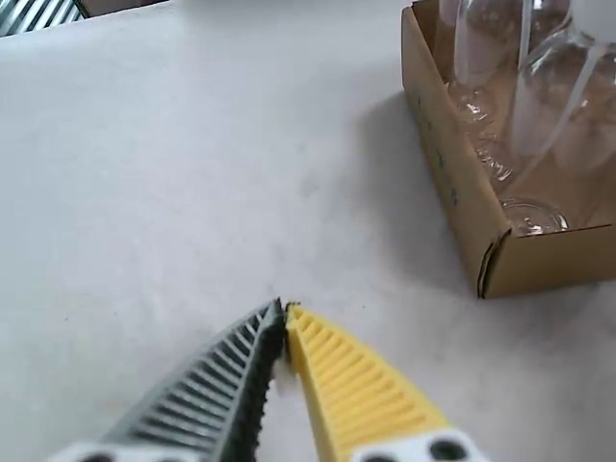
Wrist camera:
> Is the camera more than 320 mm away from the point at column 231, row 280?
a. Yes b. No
b. No
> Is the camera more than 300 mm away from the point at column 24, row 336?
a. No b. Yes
a. No
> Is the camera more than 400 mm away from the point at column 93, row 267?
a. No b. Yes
a. No
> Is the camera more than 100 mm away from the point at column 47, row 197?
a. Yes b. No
a. Yes
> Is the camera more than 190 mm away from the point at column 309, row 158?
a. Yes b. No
a. Yes
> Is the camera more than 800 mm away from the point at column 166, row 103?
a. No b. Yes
a. No
